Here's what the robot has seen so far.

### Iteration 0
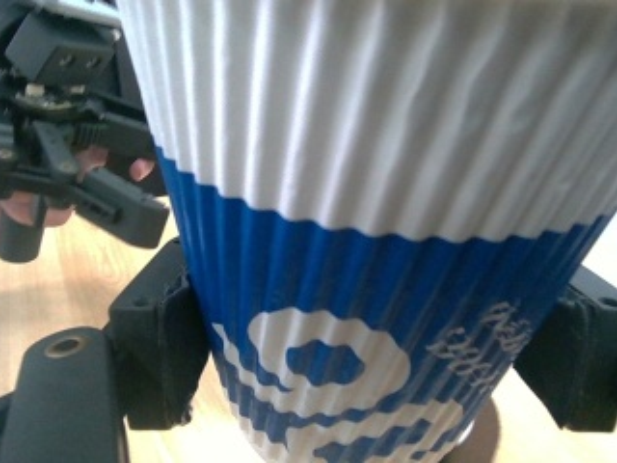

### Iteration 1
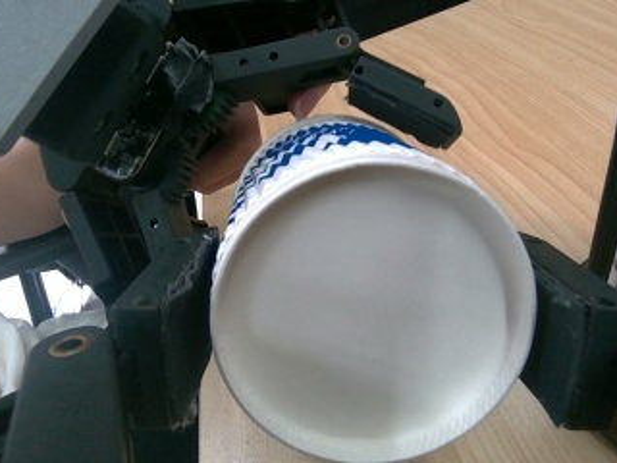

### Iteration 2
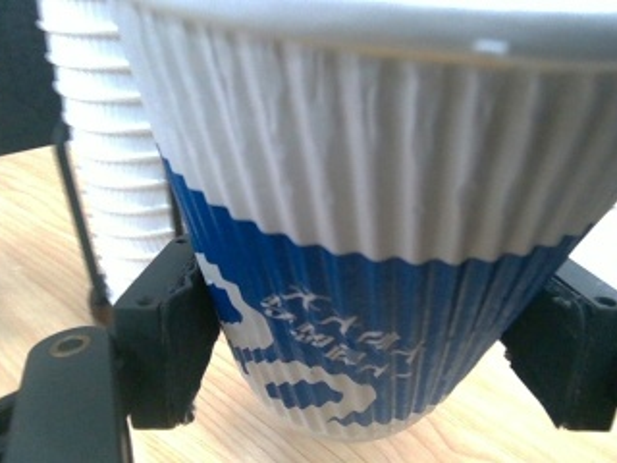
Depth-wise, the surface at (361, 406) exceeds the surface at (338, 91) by 3.7 centimeters.
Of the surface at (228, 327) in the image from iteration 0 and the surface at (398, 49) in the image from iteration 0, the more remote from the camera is the surface at (228, 327) in the image from iteration 0.
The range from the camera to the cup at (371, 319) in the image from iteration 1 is 7.3 centimeters.
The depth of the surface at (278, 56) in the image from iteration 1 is 13.9 centimeters.
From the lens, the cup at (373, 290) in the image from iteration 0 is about 5.1 centimeters away.
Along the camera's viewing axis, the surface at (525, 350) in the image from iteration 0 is 8.4 centimeters out.
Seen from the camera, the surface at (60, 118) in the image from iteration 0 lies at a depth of 22.7 centimeters.
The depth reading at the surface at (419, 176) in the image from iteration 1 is 6.6 centimeters.
